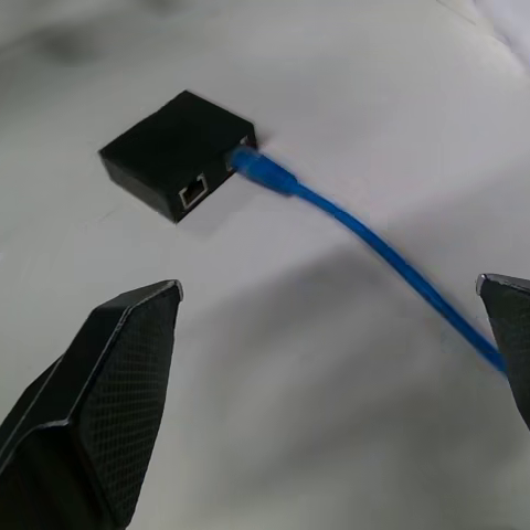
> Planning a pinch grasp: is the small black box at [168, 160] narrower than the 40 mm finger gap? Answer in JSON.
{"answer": false}
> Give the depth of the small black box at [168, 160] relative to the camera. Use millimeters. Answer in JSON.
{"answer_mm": 182}
